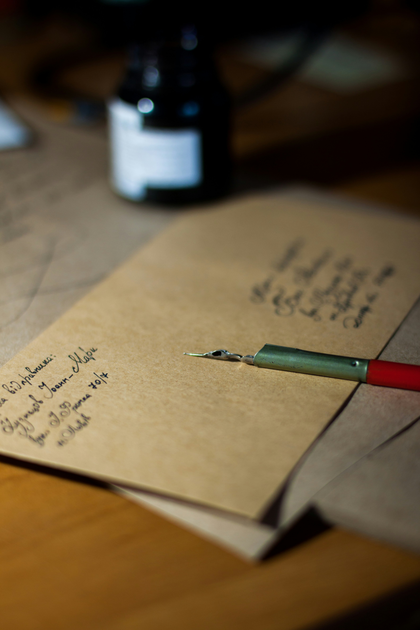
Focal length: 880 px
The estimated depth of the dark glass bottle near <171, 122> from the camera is 37.3 centimeters.
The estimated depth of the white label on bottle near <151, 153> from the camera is 37.9 centimeters.
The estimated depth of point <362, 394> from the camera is 29.2 centimeters.
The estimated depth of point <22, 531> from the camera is 26.7 centimeters.
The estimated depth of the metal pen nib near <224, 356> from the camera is 30.3 centimeters.
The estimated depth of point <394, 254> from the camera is 36.1 centimeters.
